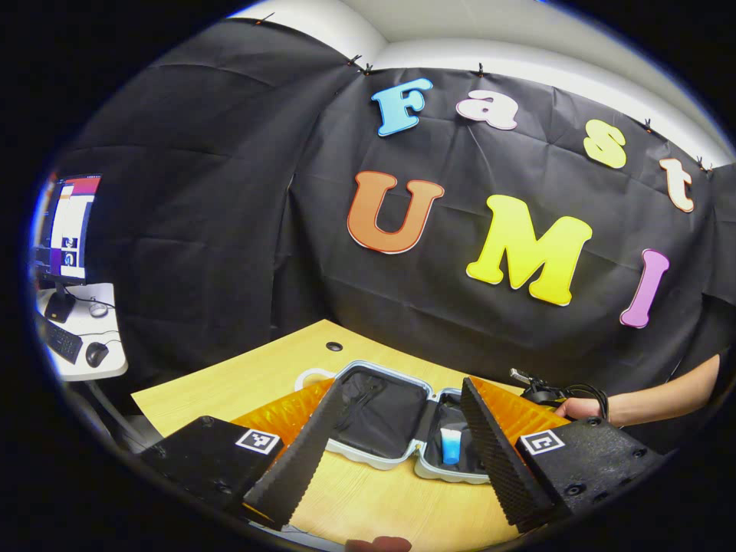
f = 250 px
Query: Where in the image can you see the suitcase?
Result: x=410, y=414
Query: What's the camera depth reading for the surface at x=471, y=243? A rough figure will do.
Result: 651 millimetres
